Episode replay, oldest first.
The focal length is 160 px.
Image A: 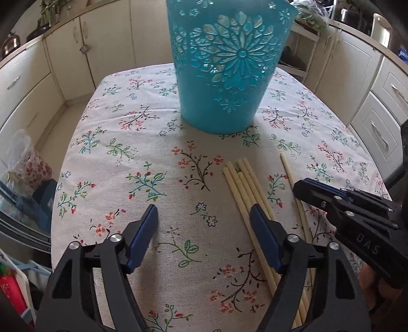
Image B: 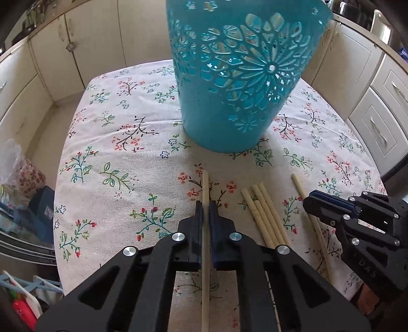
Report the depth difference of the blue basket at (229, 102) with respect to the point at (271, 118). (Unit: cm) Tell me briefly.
Roughly -2.6 centimetres.
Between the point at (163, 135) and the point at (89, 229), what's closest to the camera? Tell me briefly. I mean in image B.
the point at (89, 229)
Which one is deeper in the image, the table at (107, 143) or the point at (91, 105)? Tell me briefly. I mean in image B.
The point at (91, 105) lies farther out.
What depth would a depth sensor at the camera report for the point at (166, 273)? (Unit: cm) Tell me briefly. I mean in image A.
The camera is 9.4 centimetres from the point at (166, 273).
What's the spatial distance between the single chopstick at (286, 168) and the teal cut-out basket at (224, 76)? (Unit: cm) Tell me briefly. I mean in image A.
11.7 centimetres or so.
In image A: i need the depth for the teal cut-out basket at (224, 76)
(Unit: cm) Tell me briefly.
Somewhere near 12.0 centimetres.
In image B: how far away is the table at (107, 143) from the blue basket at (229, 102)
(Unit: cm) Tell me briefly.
About 14.0 centimetres.
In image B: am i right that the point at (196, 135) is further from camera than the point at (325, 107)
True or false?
false
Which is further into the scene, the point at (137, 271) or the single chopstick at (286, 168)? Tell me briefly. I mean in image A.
The single chopstick at (286, 168) is the farther one.
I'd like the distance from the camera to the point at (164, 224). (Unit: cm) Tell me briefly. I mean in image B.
12.0 centimetres or so.
